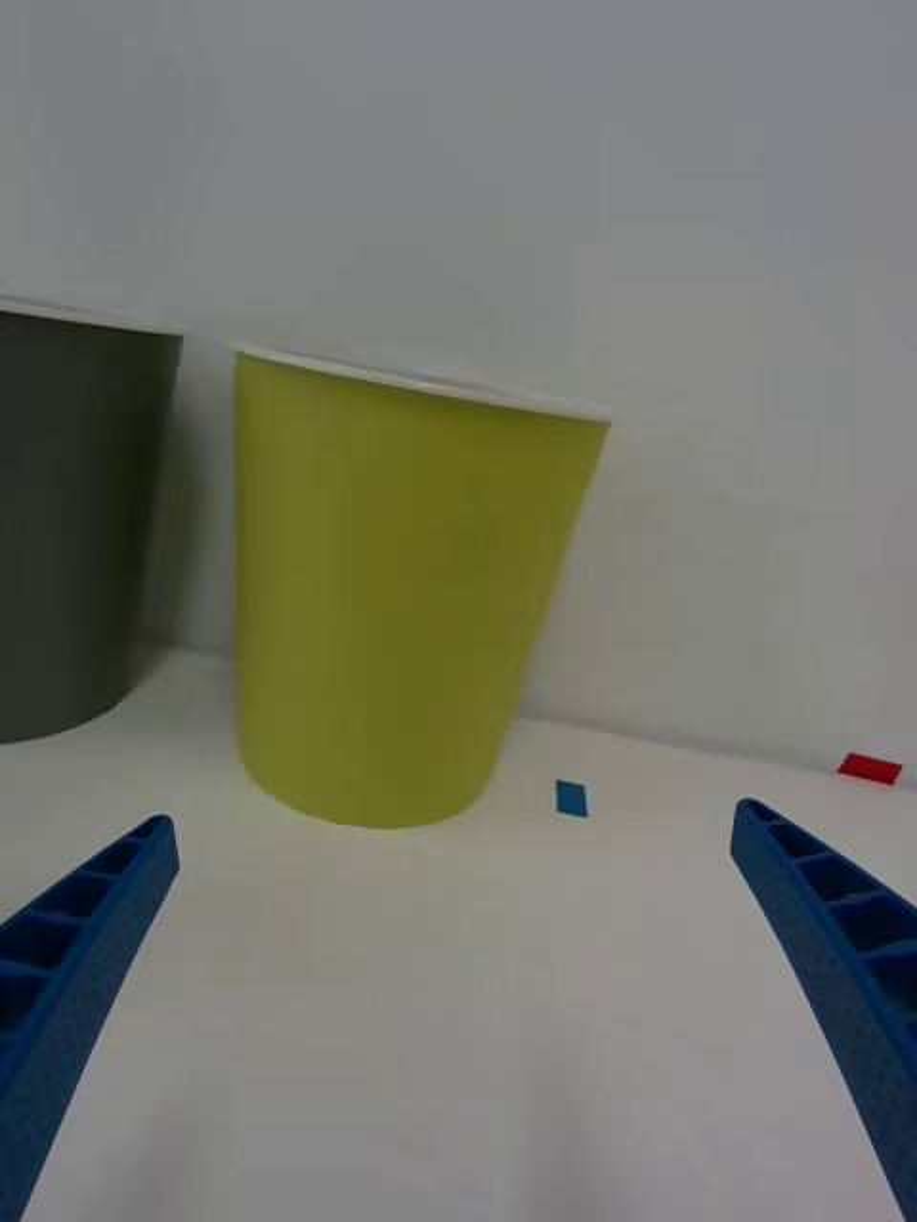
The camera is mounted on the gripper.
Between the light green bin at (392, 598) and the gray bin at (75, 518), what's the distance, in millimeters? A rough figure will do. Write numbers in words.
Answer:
One hundred seventy-five millimetres
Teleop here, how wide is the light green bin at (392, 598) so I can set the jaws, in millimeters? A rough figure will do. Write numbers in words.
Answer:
One hundred sixty-four millimetres
